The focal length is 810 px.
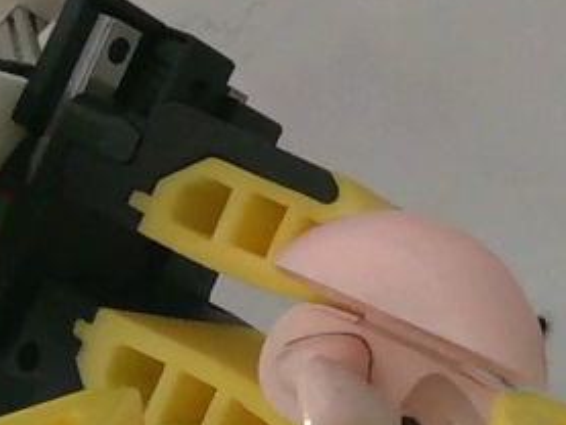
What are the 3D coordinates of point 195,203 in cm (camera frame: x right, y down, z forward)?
(-1.7, -0.2, 15.7)

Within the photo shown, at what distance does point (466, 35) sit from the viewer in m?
0.39

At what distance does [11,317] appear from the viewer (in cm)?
16.7

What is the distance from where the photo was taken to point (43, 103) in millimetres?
173

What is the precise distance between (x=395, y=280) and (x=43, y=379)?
0.08 meters

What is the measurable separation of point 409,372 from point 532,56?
0.869ft

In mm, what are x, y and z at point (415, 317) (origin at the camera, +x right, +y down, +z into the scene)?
(19, 15, 117)

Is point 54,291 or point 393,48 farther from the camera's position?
point 393,48

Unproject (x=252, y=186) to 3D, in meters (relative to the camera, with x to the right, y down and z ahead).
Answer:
(-0.006, -0.005, 0.152)

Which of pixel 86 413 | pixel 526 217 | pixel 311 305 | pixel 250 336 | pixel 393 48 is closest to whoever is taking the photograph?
pixel 86 413

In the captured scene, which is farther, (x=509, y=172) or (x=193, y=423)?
(x=509, y=172)

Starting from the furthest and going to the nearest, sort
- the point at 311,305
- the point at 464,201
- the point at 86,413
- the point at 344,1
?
the point at 344,1, the point at 464,201, the point at 311,305, the point at 86,413

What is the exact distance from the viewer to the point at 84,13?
0.17 metres

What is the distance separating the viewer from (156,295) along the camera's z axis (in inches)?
7.62

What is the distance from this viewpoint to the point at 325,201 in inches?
5.84

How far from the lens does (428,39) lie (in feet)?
1.32

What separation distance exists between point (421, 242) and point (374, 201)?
0.03 meters

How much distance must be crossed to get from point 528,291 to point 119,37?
0.21 meters

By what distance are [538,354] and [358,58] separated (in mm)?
328

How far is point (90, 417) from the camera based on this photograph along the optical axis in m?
0.08

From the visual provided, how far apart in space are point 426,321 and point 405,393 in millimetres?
18

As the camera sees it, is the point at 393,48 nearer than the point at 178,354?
No

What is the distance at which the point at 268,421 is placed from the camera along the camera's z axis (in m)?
0.15
